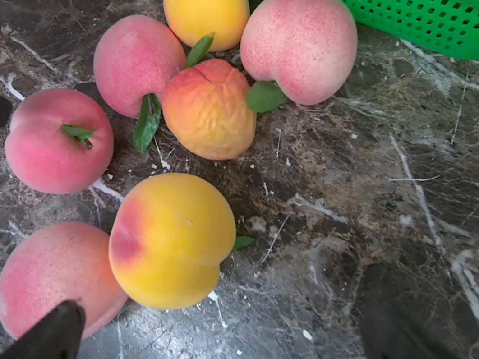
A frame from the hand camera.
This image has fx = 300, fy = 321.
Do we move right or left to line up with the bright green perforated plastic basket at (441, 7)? Right.
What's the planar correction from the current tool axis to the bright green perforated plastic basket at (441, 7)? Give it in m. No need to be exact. 0.14 meters to the right / 0.07 meters up.
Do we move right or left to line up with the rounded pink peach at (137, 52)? Left.
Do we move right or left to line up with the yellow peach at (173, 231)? Left.
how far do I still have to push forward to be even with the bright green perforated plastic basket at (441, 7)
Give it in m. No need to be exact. About 0.15 meters.
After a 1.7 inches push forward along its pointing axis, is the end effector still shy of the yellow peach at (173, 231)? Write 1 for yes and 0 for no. 1
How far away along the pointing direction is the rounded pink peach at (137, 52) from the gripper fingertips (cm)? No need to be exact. About 16 centimeters.
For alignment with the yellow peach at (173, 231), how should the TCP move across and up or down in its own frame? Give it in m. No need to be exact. 0.03 meters to the left / 0.03 meters down.
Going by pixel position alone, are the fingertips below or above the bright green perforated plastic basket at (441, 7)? Below.
